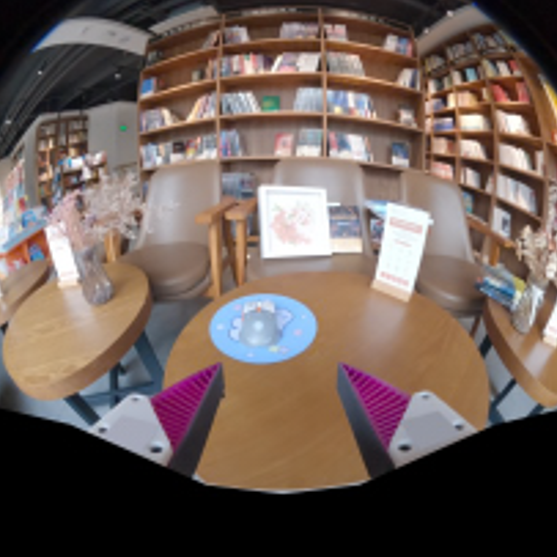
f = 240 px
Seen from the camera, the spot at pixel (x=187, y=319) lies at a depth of 1.27 metres.
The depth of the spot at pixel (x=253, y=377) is 0.35 metres.
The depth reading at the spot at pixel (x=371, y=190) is 2.04 metres.
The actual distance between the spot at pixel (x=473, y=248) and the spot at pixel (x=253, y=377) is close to 3.15 metres.
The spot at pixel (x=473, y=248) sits 2.23 metres from the camera.
